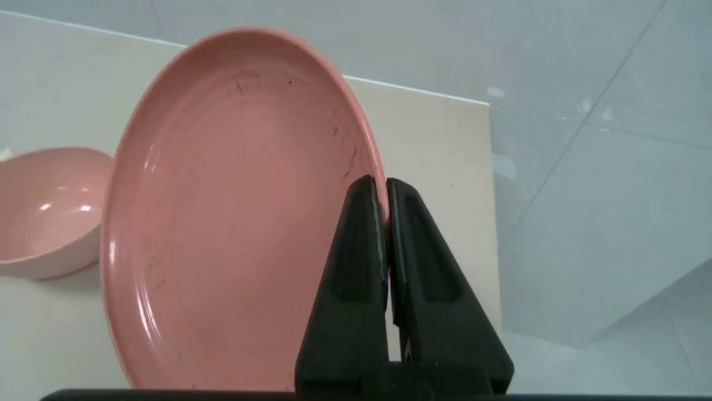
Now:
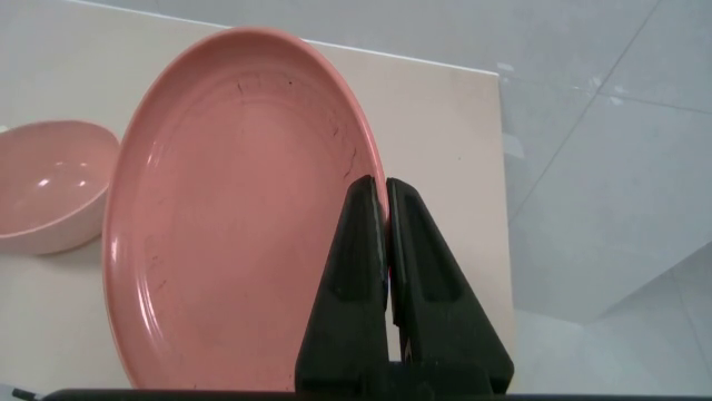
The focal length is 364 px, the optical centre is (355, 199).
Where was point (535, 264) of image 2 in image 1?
[528, 286]
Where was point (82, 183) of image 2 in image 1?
[84, 207]
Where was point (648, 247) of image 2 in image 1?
[637, 271]
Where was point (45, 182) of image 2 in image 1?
[46, 206]
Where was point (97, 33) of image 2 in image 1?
[101, 58]
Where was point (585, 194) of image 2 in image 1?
[575, 218]
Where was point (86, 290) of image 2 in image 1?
[83, 314]
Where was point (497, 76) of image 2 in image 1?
[488, 105]
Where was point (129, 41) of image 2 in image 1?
[132, 66]
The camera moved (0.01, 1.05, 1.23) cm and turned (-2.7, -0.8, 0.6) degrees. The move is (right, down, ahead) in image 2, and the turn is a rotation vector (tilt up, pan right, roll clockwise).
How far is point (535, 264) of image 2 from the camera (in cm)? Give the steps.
Same point in image 1: (528, 286)
Lens distortion: small
With the camera's turn undone = (528, 286) rotated by (2.7, 0.8, -0.6) degrees = (533, 267)
Shift in y = 267 - 264 = 3 px, too small to triangulate
Estimated depth: about 97.8 cm
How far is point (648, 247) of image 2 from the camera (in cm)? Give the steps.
Same point in image 1: (637, 271)
Lens distortion: small
With the camera's turn undone = (637, 271) rotated by (2.7, 0.8, -0.6) degrees = (644, 251)
Shift in x = 644 - 648 = -4 px, too small to triangulate
Estimated depth: about 84.3 cm
